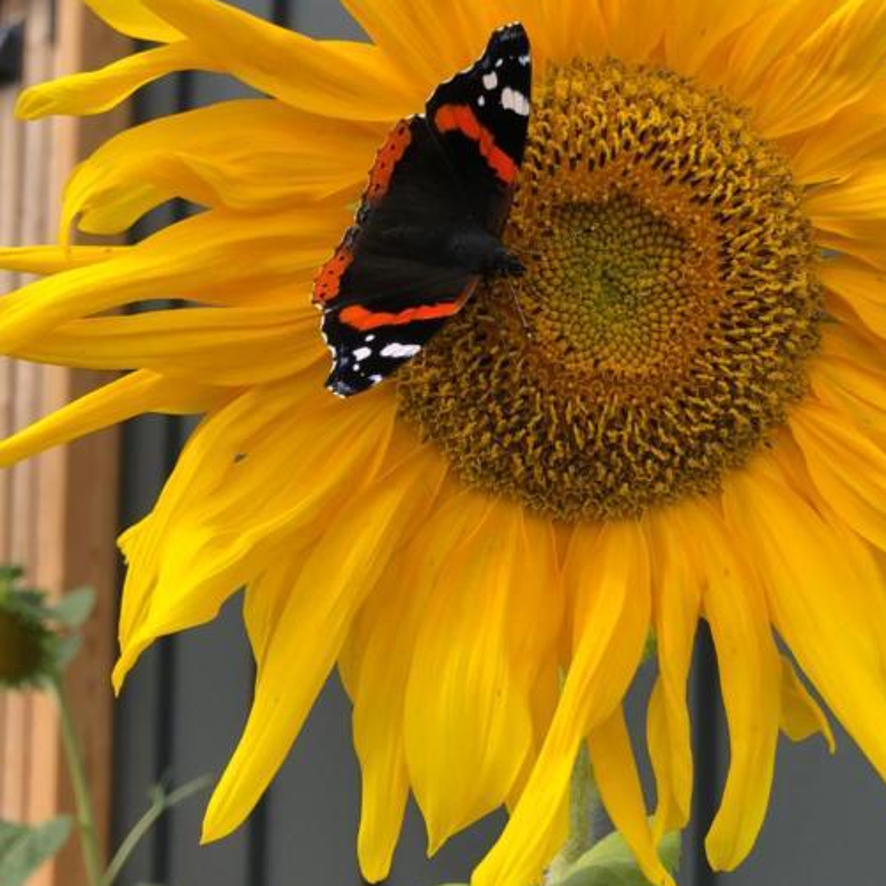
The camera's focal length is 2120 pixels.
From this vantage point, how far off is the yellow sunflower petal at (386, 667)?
The camera is 326 mm from the yellow sunflower petal at (386, 667).

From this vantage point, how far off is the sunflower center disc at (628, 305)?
The camera is 333 mm from the sunflower center disc at (628, 305).

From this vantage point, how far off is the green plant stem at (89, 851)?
The camera is 786 mm from the green plant stem at (89, 851).

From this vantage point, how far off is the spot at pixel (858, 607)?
The camera is 319 mm from the spot at pixel (858, 607).

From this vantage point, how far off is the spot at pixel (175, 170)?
The camera is 316 mm from the spot at pixel (175, 170).

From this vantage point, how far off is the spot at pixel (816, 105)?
The camera is 325 mm from the spot at pixel (816, 105).

